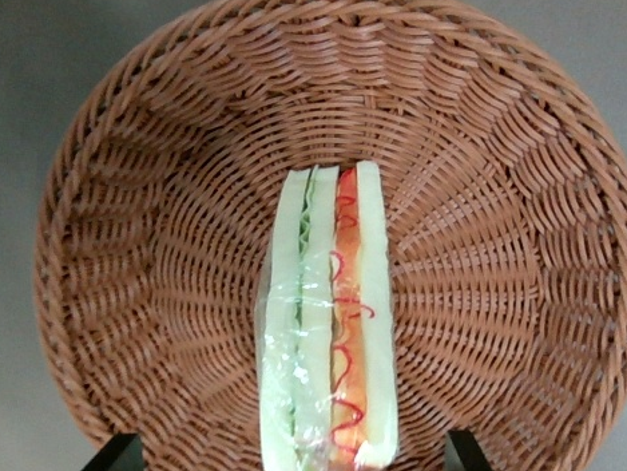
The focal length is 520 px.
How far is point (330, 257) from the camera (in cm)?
21.4
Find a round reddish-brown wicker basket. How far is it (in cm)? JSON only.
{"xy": [155, 208], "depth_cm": 27.9}
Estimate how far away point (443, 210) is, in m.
0.272
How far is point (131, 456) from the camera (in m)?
0.139
